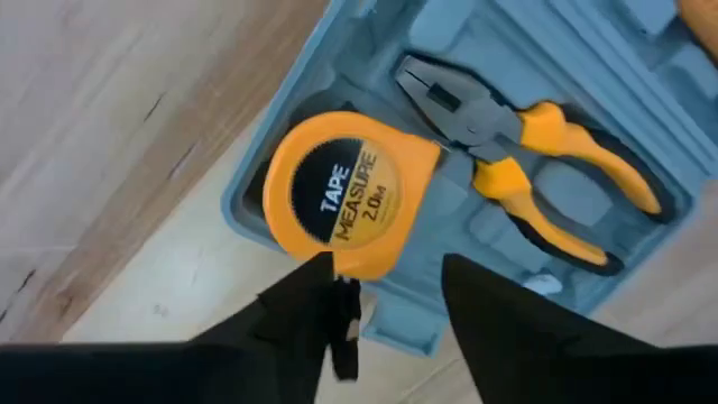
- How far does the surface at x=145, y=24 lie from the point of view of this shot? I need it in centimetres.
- about 12.6 centimetres
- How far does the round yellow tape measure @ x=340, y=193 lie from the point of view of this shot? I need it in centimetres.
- about 13.1 centimetres
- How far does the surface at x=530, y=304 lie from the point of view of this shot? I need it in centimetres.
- about 7.2 centimetres
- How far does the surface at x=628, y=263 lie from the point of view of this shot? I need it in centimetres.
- about 19.9 centimetres
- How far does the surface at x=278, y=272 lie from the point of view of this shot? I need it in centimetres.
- about 18.3 centimetres
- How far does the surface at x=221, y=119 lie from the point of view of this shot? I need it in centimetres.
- about 14.5 centimetres
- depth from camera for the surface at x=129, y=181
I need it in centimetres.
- about 14.9 centimetres
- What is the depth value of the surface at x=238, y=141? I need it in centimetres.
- about 15.1 centimetres
